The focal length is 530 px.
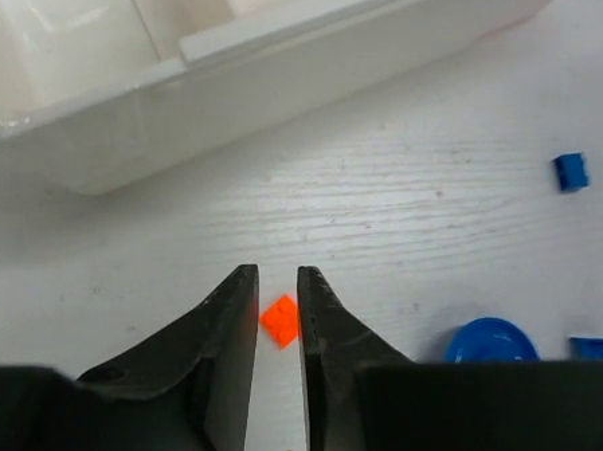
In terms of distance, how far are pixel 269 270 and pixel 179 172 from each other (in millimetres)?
56

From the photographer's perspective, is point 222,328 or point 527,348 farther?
point 527,348

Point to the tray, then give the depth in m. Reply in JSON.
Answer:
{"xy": [316, 38], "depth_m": 0.147}

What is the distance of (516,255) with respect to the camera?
0.23 m

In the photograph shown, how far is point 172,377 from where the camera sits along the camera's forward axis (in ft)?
0.24

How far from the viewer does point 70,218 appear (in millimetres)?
211

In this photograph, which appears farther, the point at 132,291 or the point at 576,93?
the point at 576,93

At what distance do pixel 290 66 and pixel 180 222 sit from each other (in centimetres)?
8.7

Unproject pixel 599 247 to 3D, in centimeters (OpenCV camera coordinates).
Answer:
(13.5, 1.0, 23.6)

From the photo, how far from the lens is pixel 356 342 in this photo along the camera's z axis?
0.09 meters

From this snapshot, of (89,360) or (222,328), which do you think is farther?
(89,360)

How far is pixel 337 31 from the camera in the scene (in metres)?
0.15

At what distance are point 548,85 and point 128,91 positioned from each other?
8.01 inches

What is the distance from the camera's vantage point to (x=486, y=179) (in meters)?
0.24

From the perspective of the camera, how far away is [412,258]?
0.23 meters

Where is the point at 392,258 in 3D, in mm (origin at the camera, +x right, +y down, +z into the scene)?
(39, 14, 224)

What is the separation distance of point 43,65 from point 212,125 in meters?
0.09

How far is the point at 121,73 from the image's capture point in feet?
0.72
